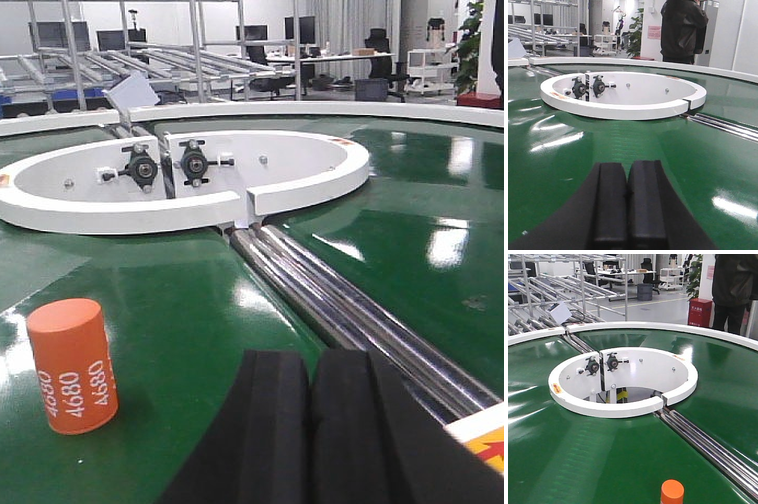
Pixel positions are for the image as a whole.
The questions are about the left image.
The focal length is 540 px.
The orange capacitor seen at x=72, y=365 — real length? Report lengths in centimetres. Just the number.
8.6
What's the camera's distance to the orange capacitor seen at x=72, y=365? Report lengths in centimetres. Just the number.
33.5
